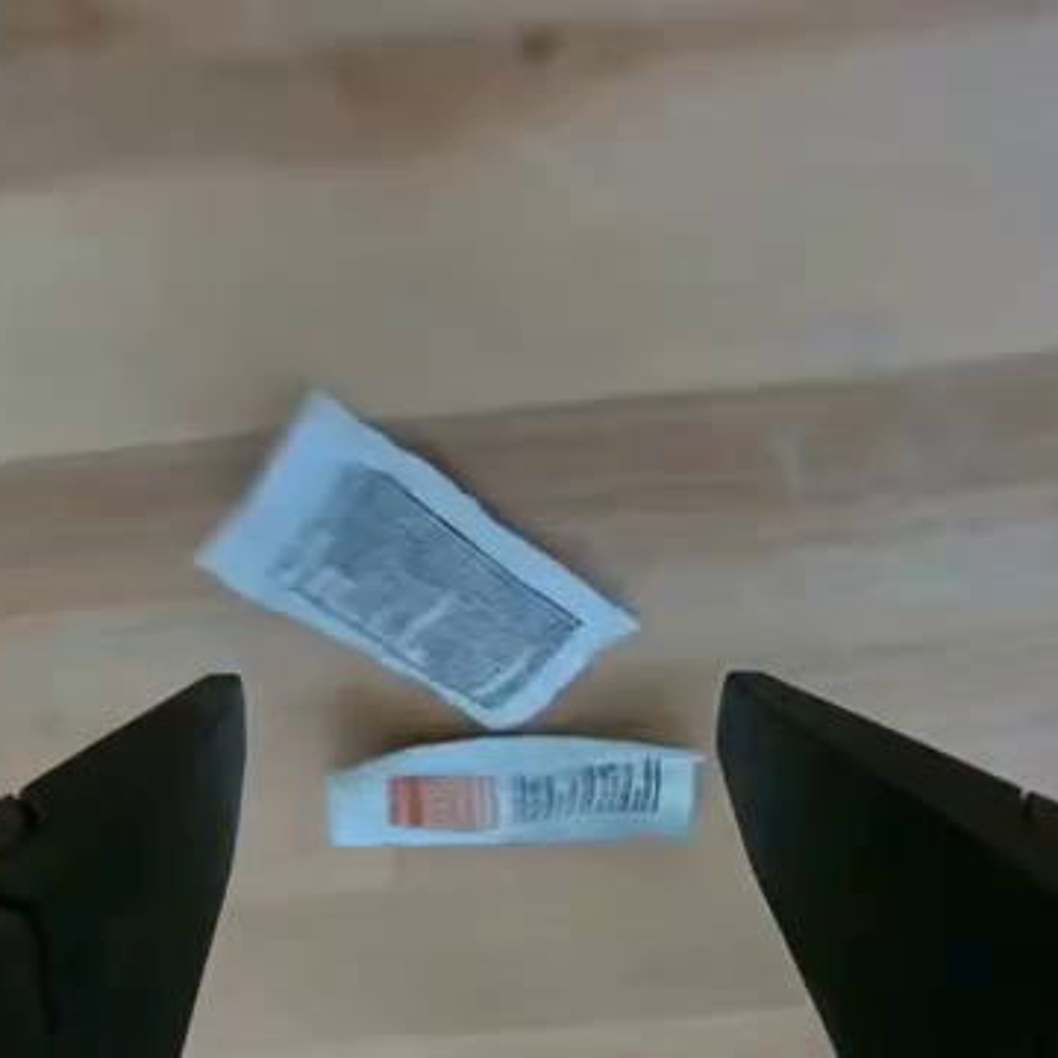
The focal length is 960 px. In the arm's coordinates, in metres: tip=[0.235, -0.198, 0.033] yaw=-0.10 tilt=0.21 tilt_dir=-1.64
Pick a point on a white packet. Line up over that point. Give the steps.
White packet: pixel (360, 545)
Going straight down, the gripper lands at: (459, 549)
Gap right in the picture ~ -0.014 m
Gap up in the picture ~ 0.001 m
Picture right, in the arm's axes = (cos(yaw), sin(yaw)) = (cos(-0.10), sin(-0.10)) = (0.995, -0.100)
Picture up, in the arm's axes = (-sin(yaw), cos(yaw)) = (0.100, 0.995)
Move = gap right * picture right + gap up * picture up = -0.014 * (0.995, -0.100) + 0.001 * (0.100, 0.995) = (-0.014, 0.002) m
New position = tip + move = (0.235, -0.198) + (-0.014, 0.002) = (0.221, -0.196) m
Length of the move = sqrt((-0.014)**2 + 0.002**2) = 0.014 m
Lined up to begin with (within 0.02 m)? 0.014 < 0.02, so yes
